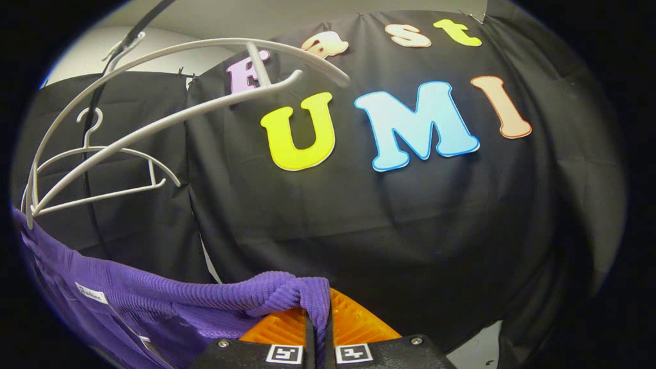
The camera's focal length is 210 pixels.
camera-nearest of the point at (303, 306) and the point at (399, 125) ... point at (303, 306)
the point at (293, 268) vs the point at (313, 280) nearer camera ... point at (313, 280)
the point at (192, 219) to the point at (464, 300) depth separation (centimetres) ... 29
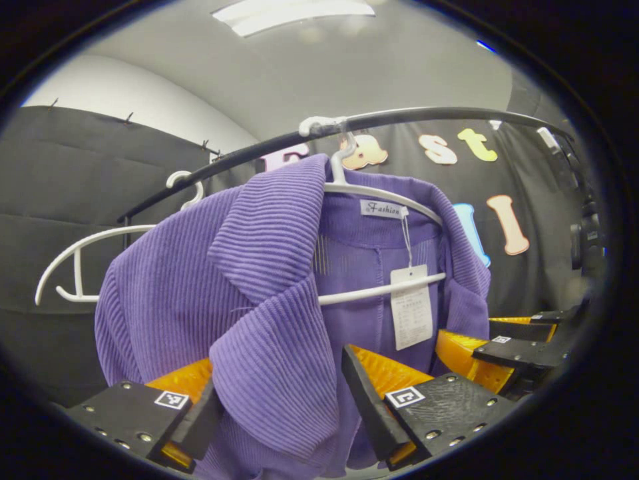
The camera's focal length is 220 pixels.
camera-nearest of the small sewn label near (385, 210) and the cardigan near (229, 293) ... cardigan
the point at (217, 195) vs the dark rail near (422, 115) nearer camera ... point at (217, 195)
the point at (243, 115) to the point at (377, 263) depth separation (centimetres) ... 209
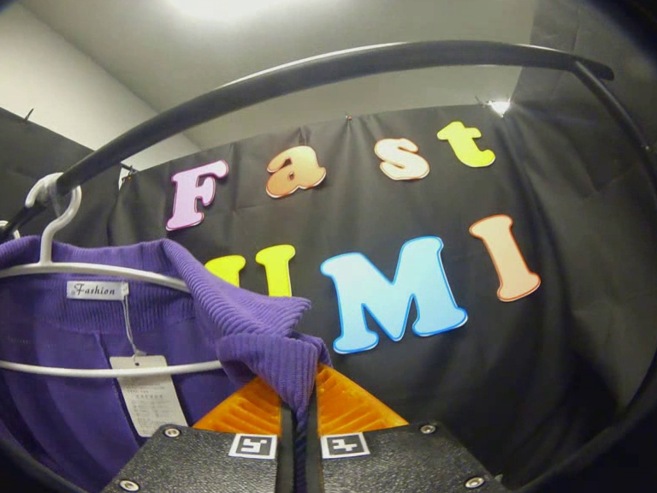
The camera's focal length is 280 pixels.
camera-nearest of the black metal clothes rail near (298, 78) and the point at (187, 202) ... black metal clothes rail near (298, 78)
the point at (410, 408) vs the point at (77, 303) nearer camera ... point at (77, 303)
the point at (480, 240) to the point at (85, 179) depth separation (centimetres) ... 58
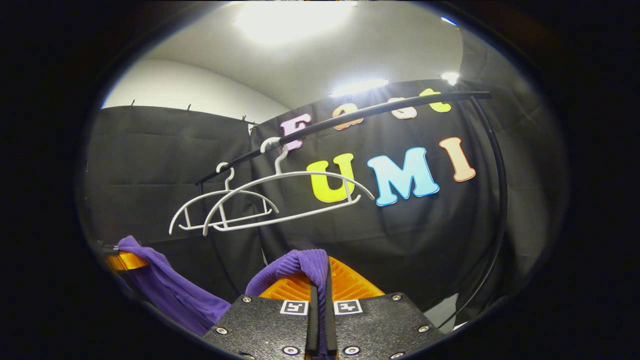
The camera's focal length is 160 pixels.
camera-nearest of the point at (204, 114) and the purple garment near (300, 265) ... purple garment near (300, 265)
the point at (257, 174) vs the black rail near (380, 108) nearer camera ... black rail near (380, 108)
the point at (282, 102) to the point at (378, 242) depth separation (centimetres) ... 194
